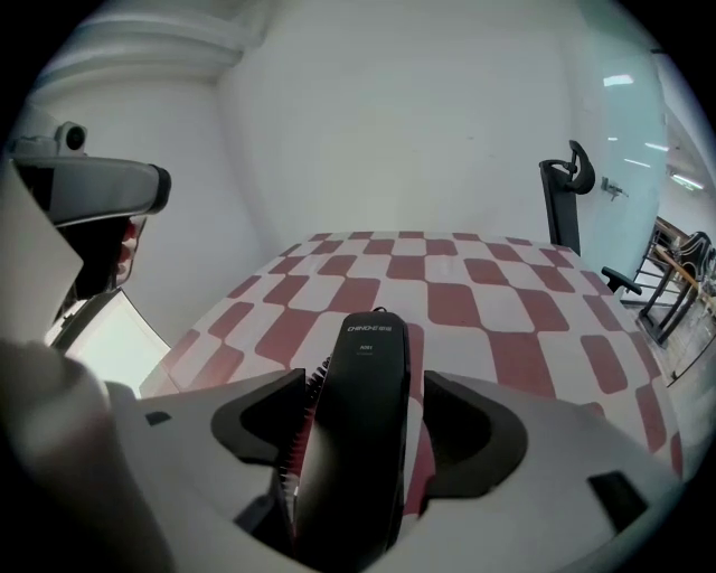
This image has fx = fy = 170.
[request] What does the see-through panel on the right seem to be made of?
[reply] Glass
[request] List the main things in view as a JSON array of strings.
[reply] ["black telephone handset", "coiled cord", "red and white checked tablecloth", "gripper jaws", "black office chair", "white wall", "glass panel", "ceiling lights"]
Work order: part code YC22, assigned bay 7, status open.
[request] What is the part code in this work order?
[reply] YC22
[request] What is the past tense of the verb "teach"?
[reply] Taught
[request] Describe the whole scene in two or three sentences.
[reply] A gripper with pale arms and black pads is positioned around a dark, elongated object on a table with a checked covering. Behind the table is a plain white wall, with a black office chair at the right. Further right, a glass panel looks out on a brightly lit area with railings.
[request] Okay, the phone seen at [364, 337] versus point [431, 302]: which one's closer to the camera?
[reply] Looks like the phone seen at [364, 337].
